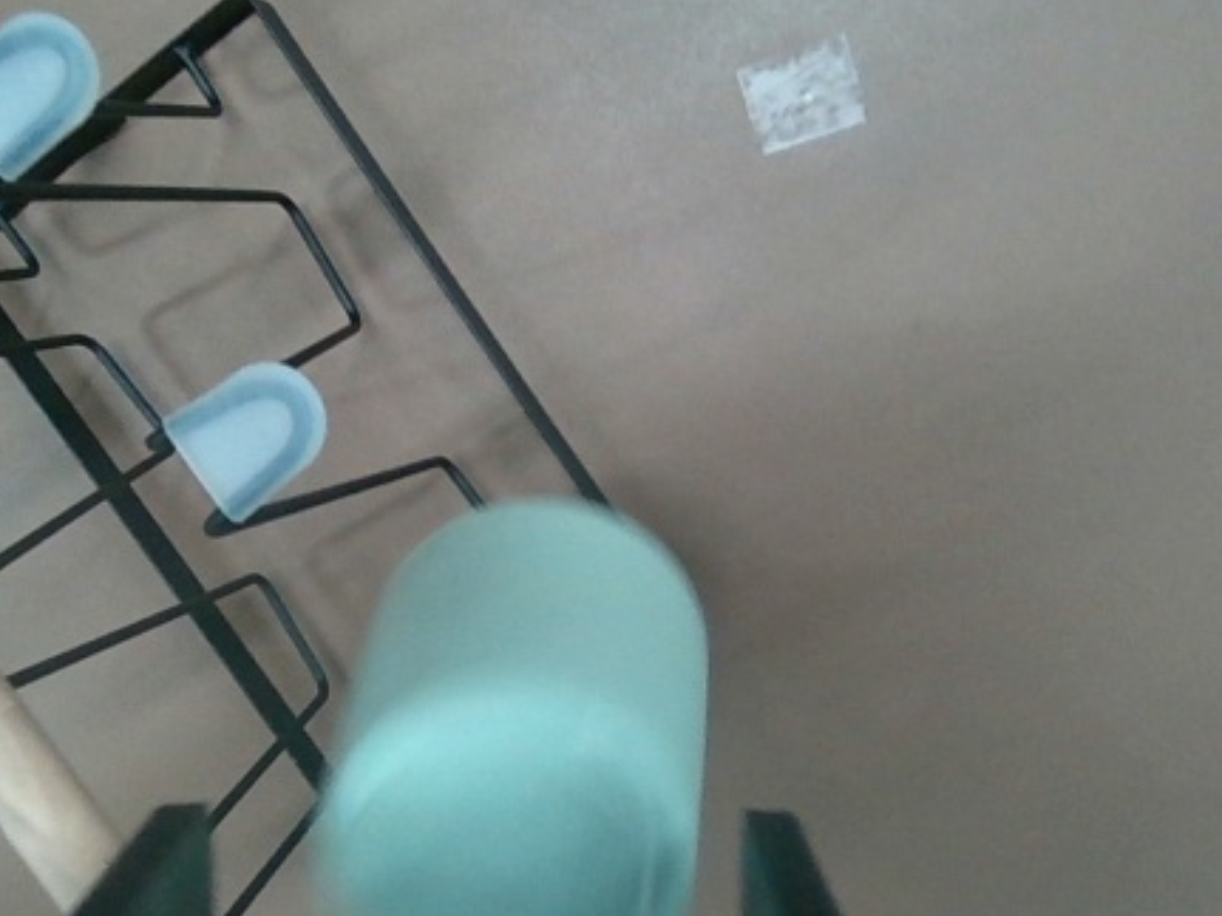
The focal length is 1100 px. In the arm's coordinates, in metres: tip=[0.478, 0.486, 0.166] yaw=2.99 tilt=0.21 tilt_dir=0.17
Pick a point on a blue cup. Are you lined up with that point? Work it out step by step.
Blue cup: pixel (508, 823)
Where the gripper would land: (490, 841)
Gap right in the picture ~ 0.003 m
Gap up in the picture ~ 0.002 m
Picture right, in the arm's axes = (cos(yaw), sin(yaw)) = (cos(2.99), sin(2.99)) = (-0.989, 0.151)
Picture up, in the arm's axes = (-sin(yaw), cos(yaw)) = (-0.151, -0.989)
Move = gap right * picture right + gap up * picture up = 0.003 * (-0.989, 0.151) + 0.002 * (-0.151, -0.989) = (-0.003, -0.002) m
Target = tip + move = (0.478, 0.486) + (-0.003, -0.002) = (0.475, 0.484) m
Distance to move = sqrt((-0.003)**2 + (-0.002)**2) = 0.004 m
Lined up (within 0.02 m)? 0.004 < 0.02, so yes
